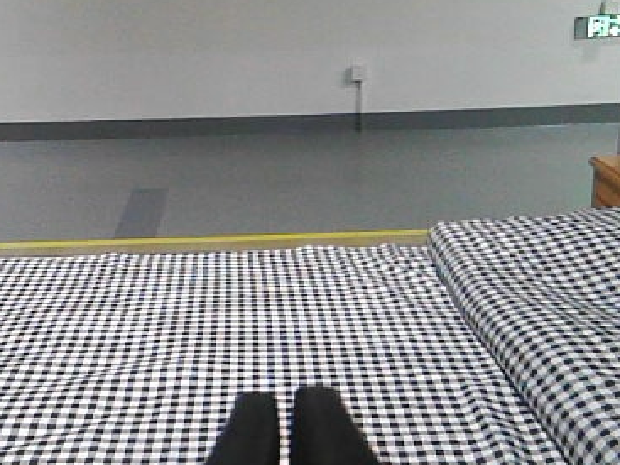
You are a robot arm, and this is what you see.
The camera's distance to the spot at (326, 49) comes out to 4.66m.
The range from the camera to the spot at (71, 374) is 1.11m.
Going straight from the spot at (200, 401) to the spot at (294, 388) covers 0.12m.
